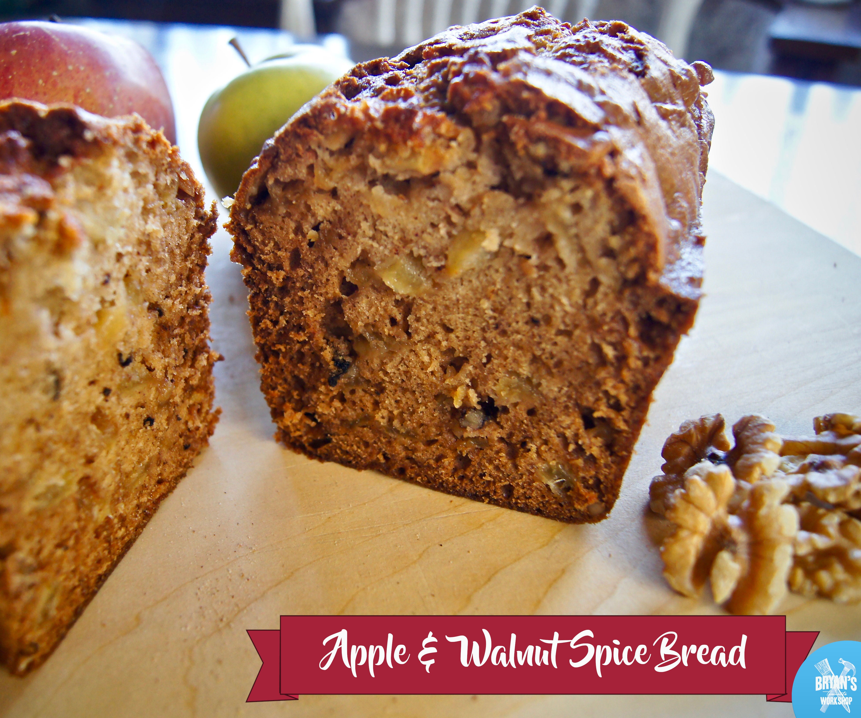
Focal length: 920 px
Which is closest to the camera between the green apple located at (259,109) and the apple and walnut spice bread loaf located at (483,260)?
apple and walnut spice bread loaf
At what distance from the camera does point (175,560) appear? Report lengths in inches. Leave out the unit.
8.9
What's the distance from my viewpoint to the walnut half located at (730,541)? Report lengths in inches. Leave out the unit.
8.3
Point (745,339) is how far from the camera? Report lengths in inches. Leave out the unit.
11.9
